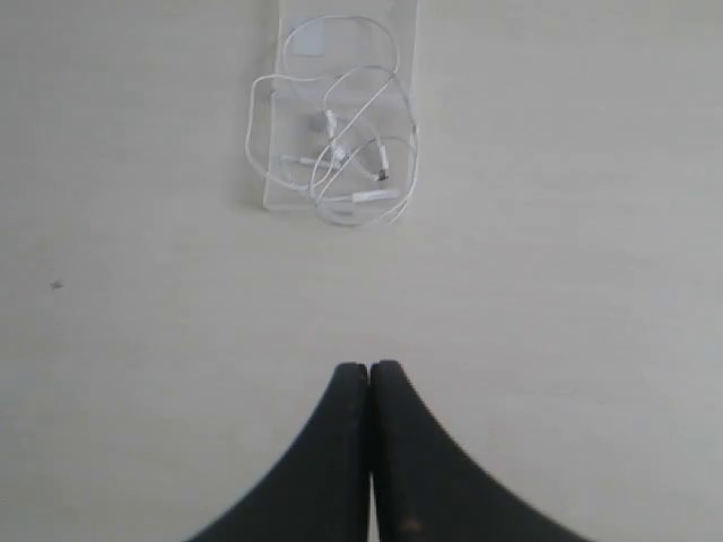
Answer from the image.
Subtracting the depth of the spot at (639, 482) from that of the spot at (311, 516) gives -32.6 cm.
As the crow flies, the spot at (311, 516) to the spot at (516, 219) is 38.1 cm.
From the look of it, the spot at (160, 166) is 44.1 cm from the camera.
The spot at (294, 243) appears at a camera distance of 42.8 cm.
